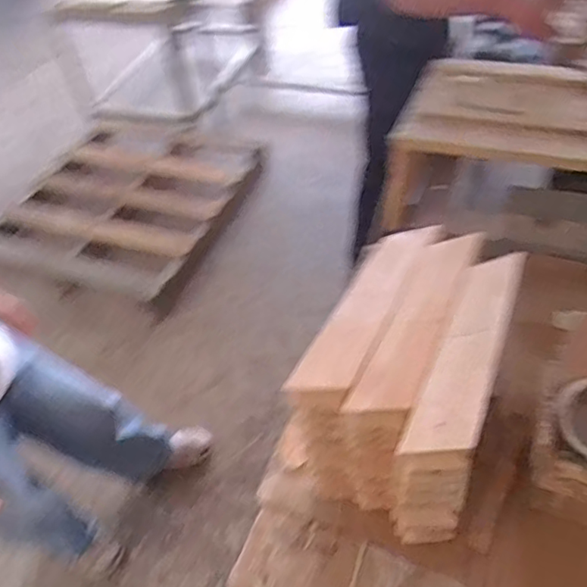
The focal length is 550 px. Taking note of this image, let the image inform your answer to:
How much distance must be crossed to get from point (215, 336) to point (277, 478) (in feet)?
3.256

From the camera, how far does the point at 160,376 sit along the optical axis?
171.4 cm

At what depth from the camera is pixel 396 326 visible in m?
0.615

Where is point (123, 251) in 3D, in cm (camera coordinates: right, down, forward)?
(-59.6, -14.5, 193.5)

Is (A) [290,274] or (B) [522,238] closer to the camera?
(B) [522,238]

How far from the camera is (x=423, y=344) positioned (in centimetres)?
60.1

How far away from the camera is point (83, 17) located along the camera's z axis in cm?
229.8

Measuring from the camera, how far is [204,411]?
1633mm

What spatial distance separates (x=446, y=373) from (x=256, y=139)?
2.018 meters

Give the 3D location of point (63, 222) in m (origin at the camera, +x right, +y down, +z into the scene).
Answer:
(-0.841, -0.260, 2.023)

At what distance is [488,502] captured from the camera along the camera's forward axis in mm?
730

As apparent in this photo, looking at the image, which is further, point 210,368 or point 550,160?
point 210,368

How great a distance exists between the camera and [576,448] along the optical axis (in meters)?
0.608

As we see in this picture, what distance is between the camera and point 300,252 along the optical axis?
186.7cm

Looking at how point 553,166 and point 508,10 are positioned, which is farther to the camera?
point 508,10

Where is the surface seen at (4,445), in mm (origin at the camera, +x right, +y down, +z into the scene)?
(-524, 276, 1000)

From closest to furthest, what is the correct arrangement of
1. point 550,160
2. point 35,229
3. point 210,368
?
point 550,160 < point 210,368 < point 35,229

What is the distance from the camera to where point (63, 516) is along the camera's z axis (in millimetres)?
1185

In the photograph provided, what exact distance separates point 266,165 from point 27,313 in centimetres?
142.4

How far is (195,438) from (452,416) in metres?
1.114

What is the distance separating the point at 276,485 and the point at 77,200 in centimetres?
172.3

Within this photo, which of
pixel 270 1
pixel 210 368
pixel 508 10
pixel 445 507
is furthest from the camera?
pixel 270 1

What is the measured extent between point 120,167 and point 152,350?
2.870ft
